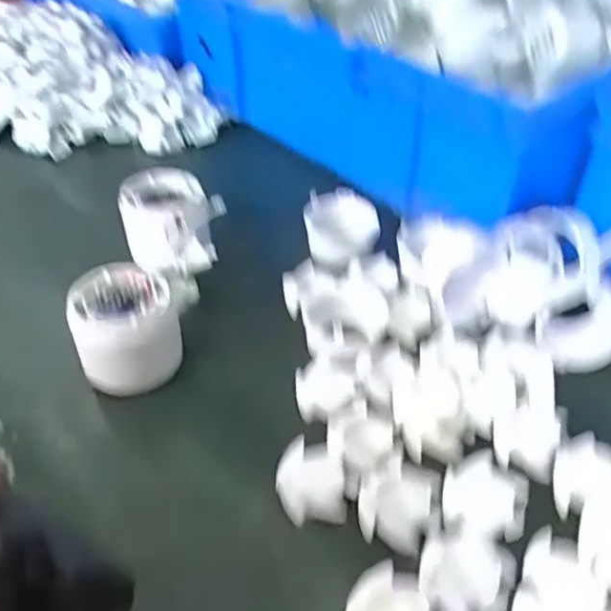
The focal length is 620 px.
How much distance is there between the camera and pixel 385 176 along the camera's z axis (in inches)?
38.55

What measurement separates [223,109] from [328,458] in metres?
0.42

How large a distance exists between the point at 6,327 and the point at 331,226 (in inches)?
11.74

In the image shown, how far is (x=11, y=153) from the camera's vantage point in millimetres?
572

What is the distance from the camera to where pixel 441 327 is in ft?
1.30

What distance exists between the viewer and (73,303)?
340 millimetres

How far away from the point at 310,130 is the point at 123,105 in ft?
1.01

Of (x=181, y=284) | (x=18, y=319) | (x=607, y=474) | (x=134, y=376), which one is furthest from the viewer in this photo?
(x=18, y=319)

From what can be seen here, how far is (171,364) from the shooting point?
0.35 meters

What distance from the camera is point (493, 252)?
0.40m

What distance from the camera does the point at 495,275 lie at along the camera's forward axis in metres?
0.40

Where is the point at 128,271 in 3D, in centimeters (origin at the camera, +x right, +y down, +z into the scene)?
(-10.3, -1.9, 36.6)

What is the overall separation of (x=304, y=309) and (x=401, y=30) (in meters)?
0.40

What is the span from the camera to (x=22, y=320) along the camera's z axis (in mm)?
528

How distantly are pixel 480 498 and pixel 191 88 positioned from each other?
0.50m

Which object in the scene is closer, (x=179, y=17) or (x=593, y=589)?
(x=593, y=589)

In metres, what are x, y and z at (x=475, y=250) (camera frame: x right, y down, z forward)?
(0.112, -0.036, 0.403)

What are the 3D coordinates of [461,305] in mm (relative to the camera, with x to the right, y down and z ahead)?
(102, 0, 402)

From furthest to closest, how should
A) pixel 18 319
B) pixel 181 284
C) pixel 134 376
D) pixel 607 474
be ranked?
1. pixel 18 319
2. pixel 181 284
3. pixel 134 376
4. pixel 607 474

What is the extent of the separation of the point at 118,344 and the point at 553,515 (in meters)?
0.24

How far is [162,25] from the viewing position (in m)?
0.67

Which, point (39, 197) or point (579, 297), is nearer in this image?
point (579, 297)

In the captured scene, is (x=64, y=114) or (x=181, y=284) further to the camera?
(x=64, y=114)
